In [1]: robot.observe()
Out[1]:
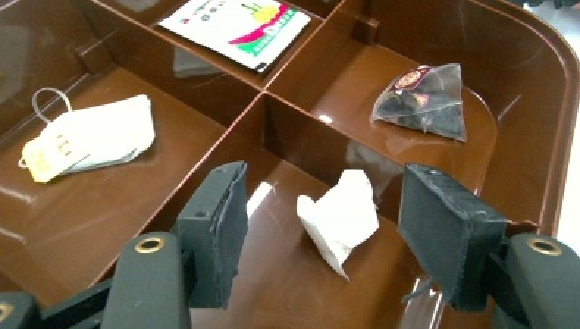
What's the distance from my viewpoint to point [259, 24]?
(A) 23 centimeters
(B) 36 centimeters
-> A
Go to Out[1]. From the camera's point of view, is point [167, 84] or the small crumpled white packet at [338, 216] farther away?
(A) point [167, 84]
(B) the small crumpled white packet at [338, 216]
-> A
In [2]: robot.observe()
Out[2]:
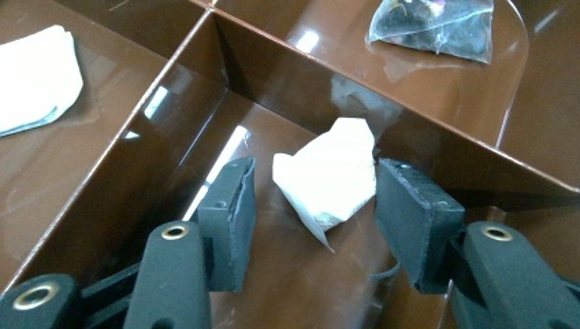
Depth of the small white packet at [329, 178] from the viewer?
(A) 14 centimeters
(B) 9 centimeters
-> B
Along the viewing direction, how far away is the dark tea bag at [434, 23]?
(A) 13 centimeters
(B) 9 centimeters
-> A
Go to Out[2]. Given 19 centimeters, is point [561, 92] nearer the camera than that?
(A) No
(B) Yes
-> B
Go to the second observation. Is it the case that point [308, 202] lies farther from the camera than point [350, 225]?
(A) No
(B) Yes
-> A
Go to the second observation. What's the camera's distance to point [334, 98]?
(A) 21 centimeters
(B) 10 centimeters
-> B
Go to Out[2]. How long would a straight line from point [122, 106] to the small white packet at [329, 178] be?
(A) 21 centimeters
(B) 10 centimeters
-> B
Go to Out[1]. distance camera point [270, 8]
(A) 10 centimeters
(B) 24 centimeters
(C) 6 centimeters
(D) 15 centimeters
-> B
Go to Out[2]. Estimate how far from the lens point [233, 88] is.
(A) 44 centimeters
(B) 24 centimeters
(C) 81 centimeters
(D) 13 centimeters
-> D
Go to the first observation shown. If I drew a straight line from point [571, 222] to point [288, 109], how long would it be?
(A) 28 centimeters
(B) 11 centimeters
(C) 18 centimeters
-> C
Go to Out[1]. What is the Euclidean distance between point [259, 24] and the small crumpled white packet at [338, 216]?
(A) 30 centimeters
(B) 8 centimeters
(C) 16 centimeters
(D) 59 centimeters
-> C
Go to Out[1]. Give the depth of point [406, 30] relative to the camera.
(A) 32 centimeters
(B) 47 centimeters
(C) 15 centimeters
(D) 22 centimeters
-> D
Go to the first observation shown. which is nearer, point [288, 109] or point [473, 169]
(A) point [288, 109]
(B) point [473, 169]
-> A
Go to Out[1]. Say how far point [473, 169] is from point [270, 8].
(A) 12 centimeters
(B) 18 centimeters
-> B
